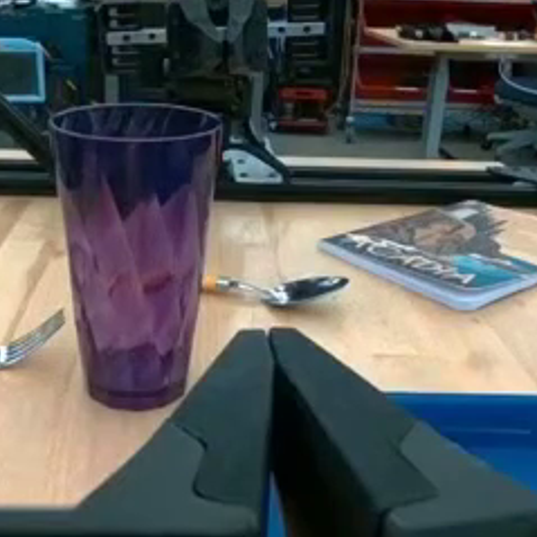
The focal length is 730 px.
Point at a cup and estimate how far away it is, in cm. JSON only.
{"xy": [135, 151], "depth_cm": 34.1}
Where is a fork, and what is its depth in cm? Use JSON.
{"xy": [1, 356], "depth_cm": 44.8}
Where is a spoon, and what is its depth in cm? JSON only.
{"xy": [306, 288], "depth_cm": 52.3}
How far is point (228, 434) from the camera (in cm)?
7.0
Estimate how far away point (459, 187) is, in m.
0.750
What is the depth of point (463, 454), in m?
0.066
